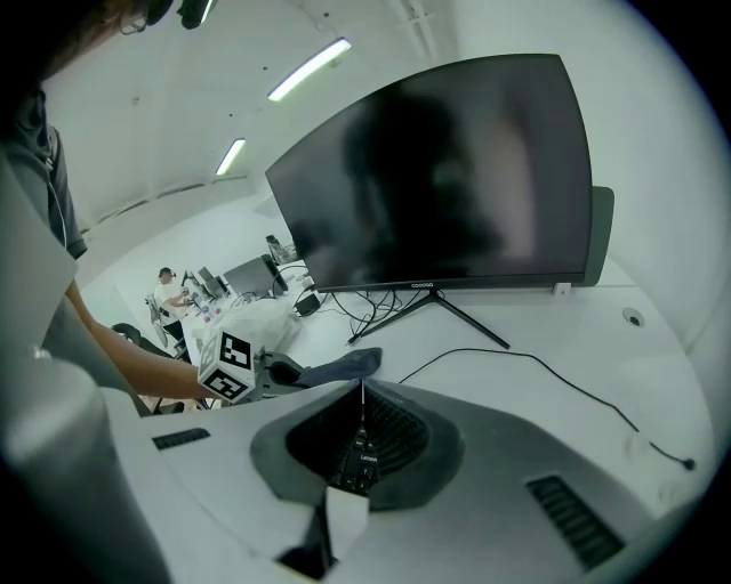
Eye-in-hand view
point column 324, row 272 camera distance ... 0.443 m.
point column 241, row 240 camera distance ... 3.605 m.
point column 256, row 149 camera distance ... 2.937 m.
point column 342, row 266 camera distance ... 0.405 m.
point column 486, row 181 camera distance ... 0.194 m.
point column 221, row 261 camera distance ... 3.254 m.
